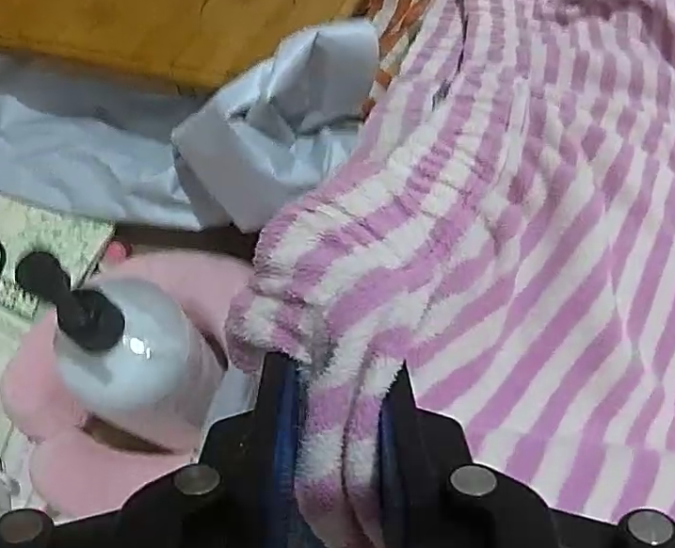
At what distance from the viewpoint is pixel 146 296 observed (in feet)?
0.860

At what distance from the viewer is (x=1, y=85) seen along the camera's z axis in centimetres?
46.1

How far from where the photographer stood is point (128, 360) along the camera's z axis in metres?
0.246

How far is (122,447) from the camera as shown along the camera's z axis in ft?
1.093

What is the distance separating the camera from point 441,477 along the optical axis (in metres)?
0.080

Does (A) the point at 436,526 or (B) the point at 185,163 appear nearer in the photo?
(A) the point at 436,526

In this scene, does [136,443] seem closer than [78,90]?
Yes

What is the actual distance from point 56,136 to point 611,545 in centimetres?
47.9

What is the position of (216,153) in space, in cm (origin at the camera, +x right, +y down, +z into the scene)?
(-6.8, -6.7, 31.5)

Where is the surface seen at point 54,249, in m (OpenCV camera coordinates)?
(-0.212, -0.015, 0.397)

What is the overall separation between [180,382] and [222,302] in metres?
0.081

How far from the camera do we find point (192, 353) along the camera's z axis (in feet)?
0.897

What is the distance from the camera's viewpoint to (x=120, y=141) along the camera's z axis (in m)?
0.419

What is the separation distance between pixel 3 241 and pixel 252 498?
41.3cm

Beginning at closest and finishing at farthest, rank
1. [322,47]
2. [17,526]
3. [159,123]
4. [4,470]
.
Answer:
[17,526] < [322,47] < [4,470] < [159,123]

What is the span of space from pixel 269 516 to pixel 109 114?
0.432m

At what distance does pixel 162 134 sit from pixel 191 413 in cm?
22.8

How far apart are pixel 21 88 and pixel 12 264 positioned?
179 millimetres

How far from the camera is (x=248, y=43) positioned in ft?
1.175

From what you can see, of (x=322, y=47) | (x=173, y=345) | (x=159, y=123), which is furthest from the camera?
(x=159, y=123)

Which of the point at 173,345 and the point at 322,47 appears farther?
the point at 322,47

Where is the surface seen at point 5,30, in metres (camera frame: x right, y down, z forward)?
(-0.275, -0.195, 0.388)

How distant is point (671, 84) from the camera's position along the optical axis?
221 mm
